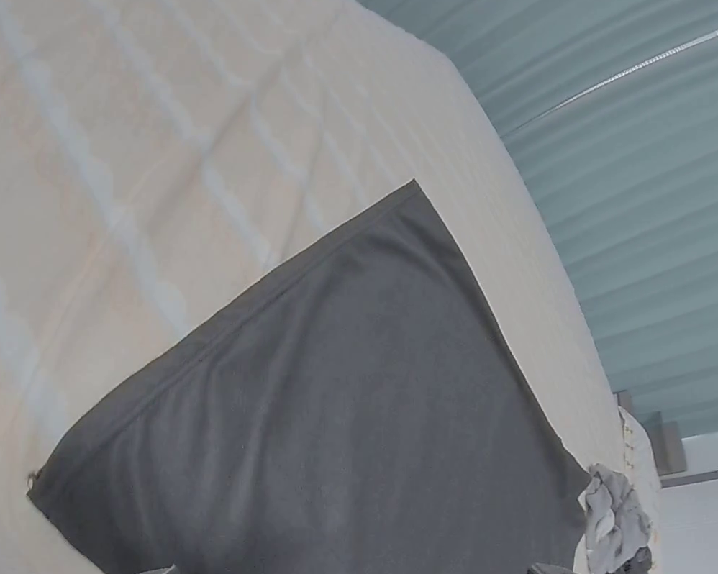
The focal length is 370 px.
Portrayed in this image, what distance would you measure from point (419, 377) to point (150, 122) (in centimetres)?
26.7

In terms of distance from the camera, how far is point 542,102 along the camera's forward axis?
54.82 inches

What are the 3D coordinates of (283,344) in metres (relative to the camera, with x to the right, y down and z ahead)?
(-0.044, 0.032, 0.214)

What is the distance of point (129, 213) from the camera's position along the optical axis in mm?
182

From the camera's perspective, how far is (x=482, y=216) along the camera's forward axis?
64.4cm

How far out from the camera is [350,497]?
199 millimetres

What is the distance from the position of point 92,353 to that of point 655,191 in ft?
5.84

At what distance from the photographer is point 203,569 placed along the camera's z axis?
0.12 m

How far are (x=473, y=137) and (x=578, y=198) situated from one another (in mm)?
829

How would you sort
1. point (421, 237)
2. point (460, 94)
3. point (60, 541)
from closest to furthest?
point (60, 541), point (421, 237), point (460, 94)

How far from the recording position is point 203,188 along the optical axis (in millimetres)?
226

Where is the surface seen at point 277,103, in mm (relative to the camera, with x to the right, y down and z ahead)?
(-70, -165, 326)

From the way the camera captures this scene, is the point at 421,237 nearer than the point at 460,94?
Yes

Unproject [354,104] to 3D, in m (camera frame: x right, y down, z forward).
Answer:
(-0.005, -0.218, 0.443)

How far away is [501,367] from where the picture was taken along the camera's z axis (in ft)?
1.46

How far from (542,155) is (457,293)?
52.99 inches

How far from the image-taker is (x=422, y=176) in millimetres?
503

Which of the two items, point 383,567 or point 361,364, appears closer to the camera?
point 383,567

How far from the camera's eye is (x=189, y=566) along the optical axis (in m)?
0.12

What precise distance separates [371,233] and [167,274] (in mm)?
185

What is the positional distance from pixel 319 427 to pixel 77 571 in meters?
0.15

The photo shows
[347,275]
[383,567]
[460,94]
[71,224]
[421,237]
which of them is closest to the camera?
[71,224]
